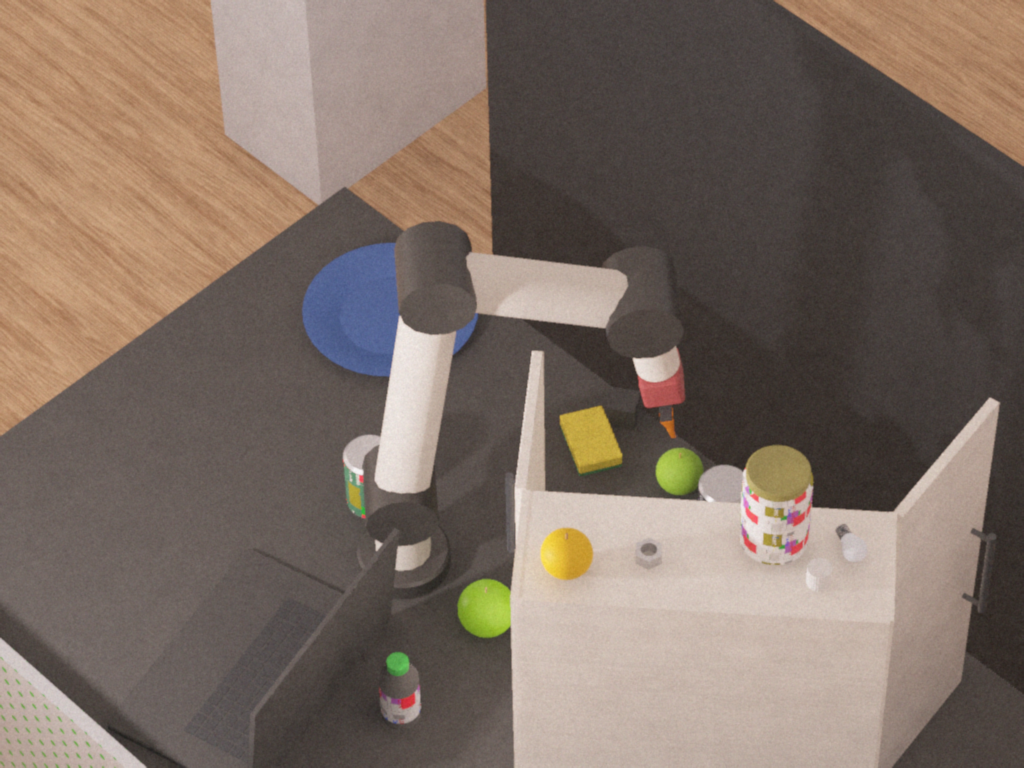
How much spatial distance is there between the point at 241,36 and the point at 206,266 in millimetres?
410

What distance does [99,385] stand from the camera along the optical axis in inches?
216.23

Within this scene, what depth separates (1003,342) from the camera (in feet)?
17.232

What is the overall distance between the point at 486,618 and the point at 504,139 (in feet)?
3.619

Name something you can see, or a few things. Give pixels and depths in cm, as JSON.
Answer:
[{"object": "sponge", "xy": [591, 441], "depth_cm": 537.8}, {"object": "jar", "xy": [776, 505], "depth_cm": 440.2}]

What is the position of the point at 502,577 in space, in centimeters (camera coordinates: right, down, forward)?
(-1.4, 27.6, 525.5)

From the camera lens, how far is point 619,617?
4478 mm

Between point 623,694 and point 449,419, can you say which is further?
point 449,419

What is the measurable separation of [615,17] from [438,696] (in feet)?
3.565

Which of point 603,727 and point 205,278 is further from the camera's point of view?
point 205,278

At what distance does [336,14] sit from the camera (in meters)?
6.268

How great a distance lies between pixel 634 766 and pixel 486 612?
19.06 inches

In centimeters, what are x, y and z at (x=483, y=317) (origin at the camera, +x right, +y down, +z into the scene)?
(-4.3, -10.0, 556.7)

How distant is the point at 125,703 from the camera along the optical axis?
5.111m

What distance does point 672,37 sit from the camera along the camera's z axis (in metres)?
5.431

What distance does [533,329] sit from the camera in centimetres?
555.0

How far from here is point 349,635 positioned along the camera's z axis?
16.585 ft

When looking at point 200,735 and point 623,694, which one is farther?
point 200,735
